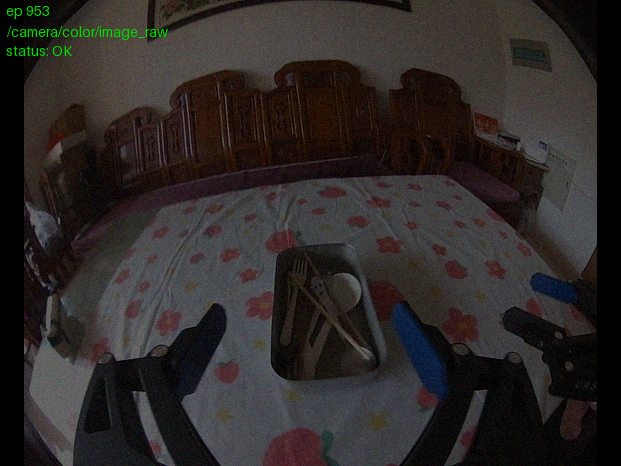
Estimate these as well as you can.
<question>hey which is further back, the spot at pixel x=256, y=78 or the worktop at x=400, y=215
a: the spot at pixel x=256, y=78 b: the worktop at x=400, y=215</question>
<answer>a</answer>
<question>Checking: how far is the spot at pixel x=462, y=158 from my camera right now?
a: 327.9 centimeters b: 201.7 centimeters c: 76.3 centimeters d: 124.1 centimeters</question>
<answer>d</answer>
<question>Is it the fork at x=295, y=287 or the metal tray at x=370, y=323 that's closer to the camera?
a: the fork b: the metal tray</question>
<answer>b</answer>
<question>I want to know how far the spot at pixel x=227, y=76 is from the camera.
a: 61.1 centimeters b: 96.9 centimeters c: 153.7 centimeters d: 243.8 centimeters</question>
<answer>b</answer>
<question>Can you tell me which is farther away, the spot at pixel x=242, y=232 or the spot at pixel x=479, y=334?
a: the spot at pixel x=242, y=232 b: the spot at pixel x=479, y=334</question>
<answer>a</answer>
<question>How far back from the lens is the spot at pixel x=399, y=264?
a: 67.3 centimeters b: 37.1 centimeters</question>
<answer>b</answer>
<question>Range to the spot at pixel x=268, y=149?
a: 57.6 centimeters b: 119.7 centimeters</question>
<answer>b</answer>
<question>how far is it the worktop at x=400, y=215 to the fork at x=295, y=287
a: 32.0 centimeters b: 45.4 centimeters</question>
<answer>a</answer>
